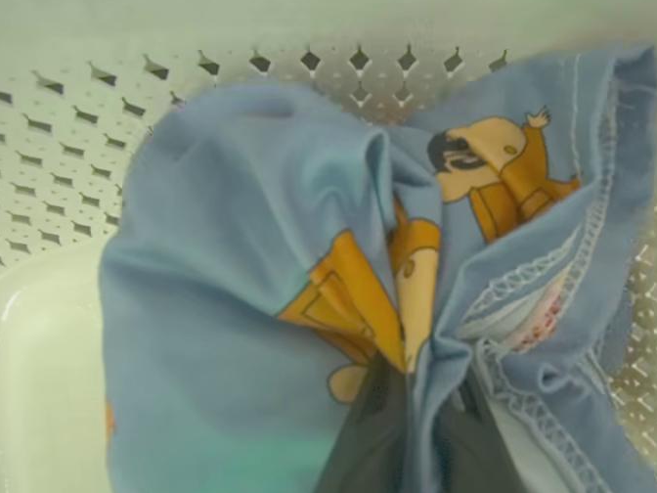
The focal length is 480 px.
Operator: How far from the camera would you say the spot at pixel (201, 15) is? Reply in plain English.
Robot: Measured from the camera, the spot at pixel (201, 15) is 10.7 centimeters away.
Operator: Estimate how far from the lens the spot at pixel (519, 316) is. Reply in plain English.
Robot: By my estimate, the spot at pixel (519, 316) is 9.8 centimeters from the camera.
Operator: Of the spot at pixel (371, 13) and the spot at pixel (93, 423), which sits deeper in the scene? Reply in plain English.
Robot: Comparing the spot at pixel (93, 423) and the spot at pixel (371, 13), the more distant object is the spot at pixel (93, 423).
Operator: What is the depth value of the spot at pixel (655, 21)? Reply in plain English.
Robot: From the lens, the spot at pixel (655, 21) is about 9.1 centimeters away.
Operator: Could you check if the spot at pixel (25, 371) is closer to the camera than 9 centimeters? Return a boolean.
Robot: False
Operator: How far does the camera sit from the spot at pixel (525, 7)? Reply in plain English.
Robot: From where the picture was taken, the spot at pixel (525, 7) is about 10.1 centimeters away.
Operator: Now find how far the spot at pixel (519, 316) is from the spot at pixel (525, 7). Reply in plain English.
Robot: From the spot at pixel (525, 7) to the spot at pixel (519, 316) it is 6.8 centimeters.
